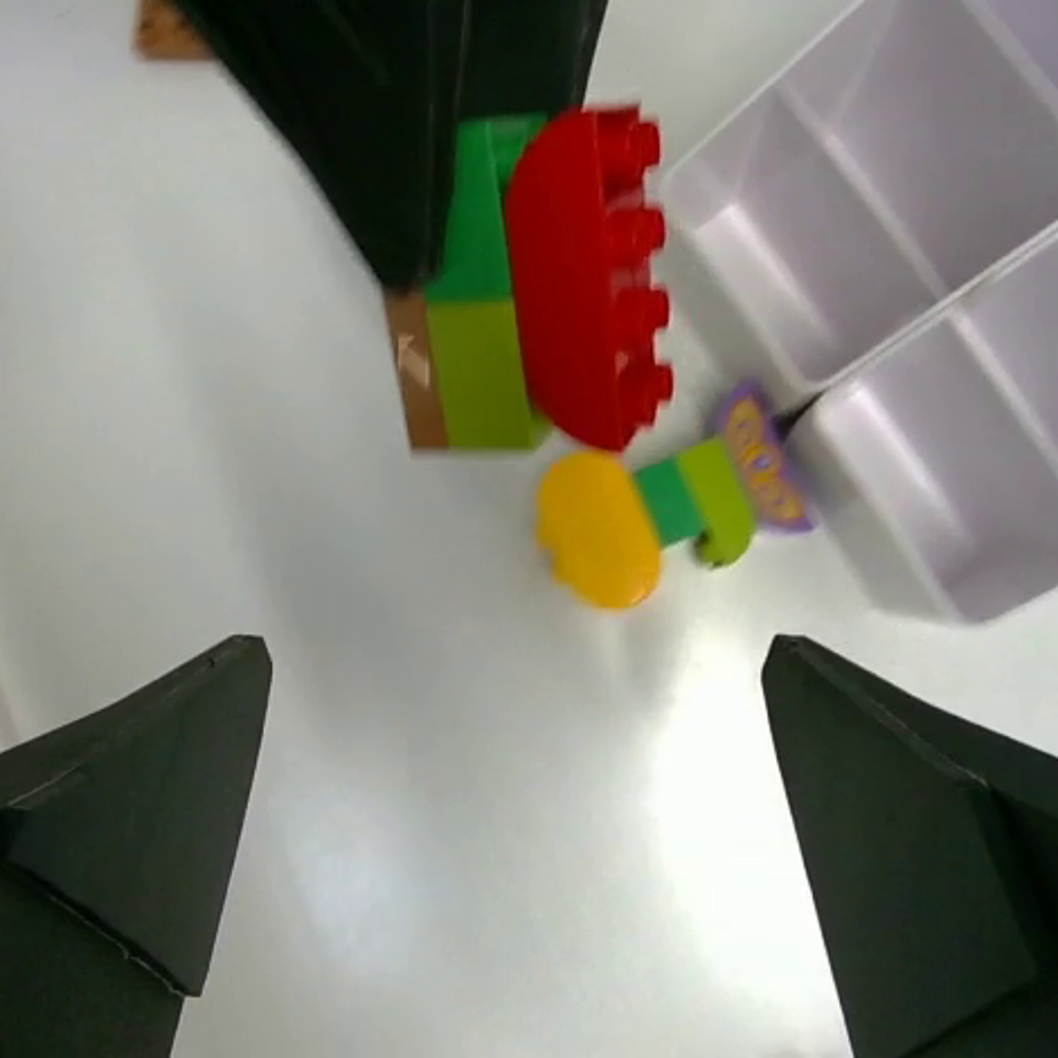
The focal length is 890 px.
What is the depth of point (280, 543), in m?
0.376
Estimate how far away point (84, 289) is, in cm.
39.1
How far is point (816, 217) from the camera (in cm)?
32.3
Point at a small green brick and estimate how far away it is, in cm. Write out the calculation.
Position in the image: (487, 145)
Endpoints: (466, 300), (498, 120)
Apparent size = √((498 − 466)² + (300 − 120)²) = 183 px
Physical size ≈ 3.3 cm
Depth = focal length × physical size / apparent size = 890 × 3.3 / 183 = 16.0 cm
